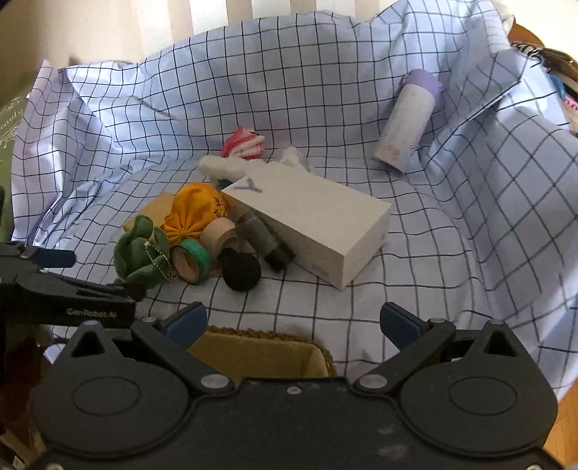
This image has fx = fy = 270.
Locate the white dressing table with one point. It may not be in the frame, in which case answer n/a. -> n/a
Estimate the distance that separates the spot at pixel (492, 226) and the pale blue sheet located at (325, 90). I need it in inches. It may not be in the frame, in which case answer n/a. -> 14.2 inches.
